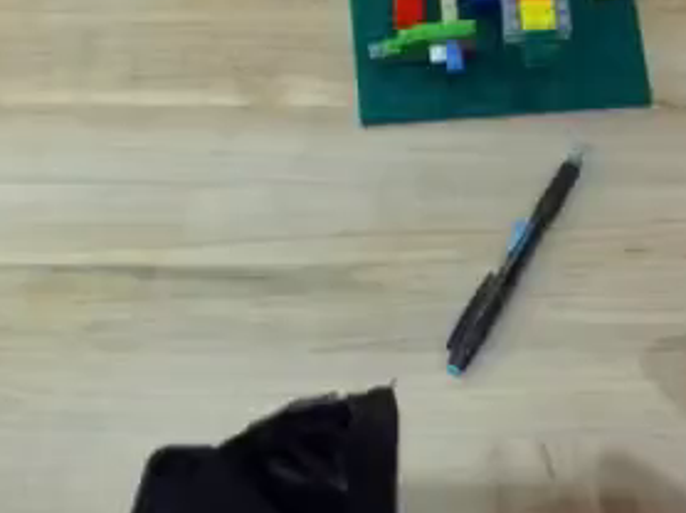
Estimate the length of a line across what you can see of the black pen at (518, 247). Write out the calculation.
True size ≈ 13.5 cm
Endpoints: (448, 369), (573, 154)
Size in pixels = √((573 - 448)² + (369 - 154)²) = 249 px
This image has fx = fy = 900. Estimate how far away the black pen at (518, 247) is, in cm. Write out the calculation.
Distance = focal length × true size / size in pixels = 900 × 13.5 / 249 = 48.8 cm
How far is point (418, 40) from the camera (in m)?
0.469
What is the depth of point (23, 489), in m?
0.441
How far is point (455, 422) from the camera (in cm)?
45.2
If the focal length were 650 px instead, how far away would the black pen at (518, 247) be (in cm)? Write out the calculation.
Distance = focal length × true size / size in pixels = 650 × 13.5 / 249 = 35.2 cm
